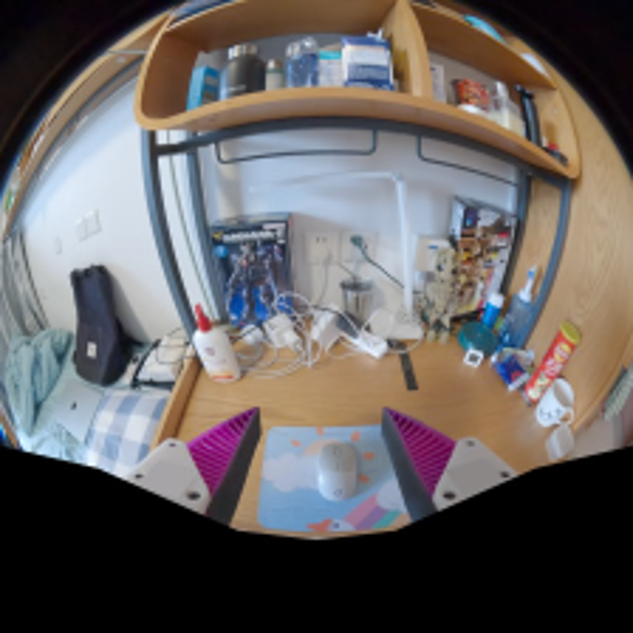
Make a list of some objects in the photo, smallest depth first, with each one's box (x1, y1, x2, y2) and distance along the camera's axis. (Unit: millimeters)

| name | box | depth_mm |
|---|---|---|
| blue mouse pad | [257, 424, 410, 531] | 321 |
| white computer mouse | [316, 441, 356, 500] | 347 |
| white bottle with red nozzle | [192, 305, 240, 381] | 467 |
| blue snack packet | [495, 353, 528, 390] | 480 |
| robot model box | [209, 212, 294, 328] | 548 |
| white cable | [252, 291, 322, 379] | 590 |

